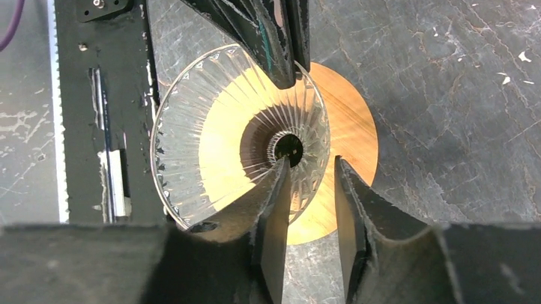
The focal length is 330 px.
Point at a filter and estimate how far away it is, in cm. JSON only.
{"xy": [232, 123], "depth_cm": 21.2}
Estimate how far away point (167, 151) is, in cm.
19.6
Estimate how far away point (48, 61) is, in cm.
37.9
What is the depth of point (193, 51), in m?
0.35
